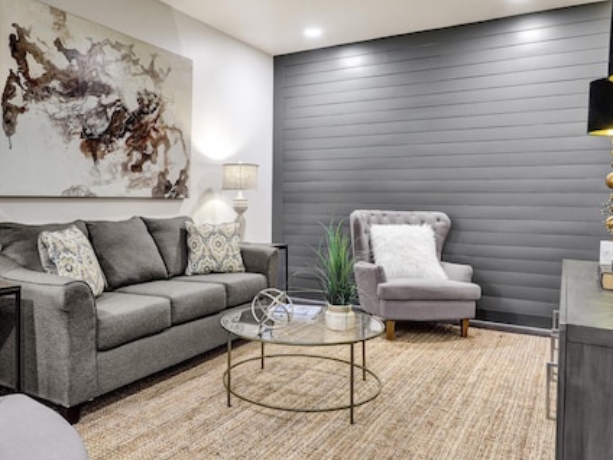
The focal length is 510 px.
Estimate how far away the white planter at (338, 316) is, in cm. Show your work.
Opposite edges: (324, 317), (355, 317)
True size ≈ 16.9 cm
Size in pixels = 355 - 324 = 31 px
Distance = focal length * true size / size in pixels = 510 * 16.9 / 31 = 278.0 cm
